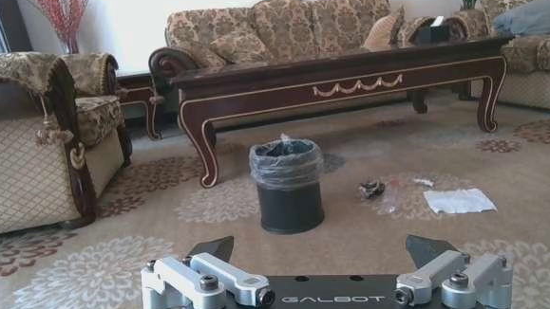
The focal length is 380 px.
Give an estimate of the overall length of the trash bin. Use m. Answer in a sentence.
The true length of the trash bin, not its pixel size, is 0.33 m.
Test: the trash bin width greater than 0.4 m? Write 1 for yes and 0 for no.
0
What is the distance between the camera and the paper located at (462, 200)? Use m. Answer in a sentence.
The depth at the paper located at (462, 200) is 1.31 m.
